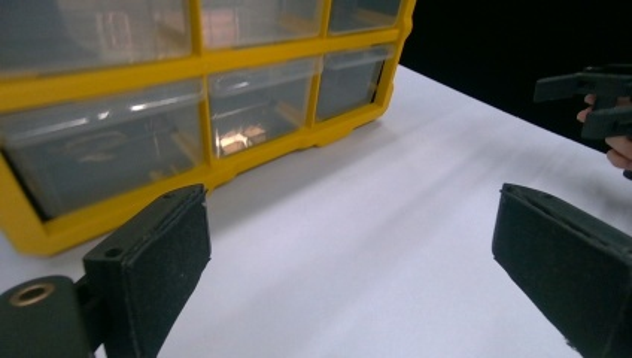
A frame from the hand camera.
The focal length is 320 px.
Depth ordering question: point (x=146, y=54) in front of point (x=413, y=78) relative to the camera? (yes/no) Yes.
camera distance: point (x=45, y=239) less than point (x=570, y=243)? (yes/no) No.
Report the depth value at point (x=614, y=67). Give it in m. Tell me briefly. Approximately 0.341 m.
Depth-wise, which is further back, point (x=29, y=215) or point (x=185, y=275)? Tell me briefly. I'd go with point (x=29, y=215).
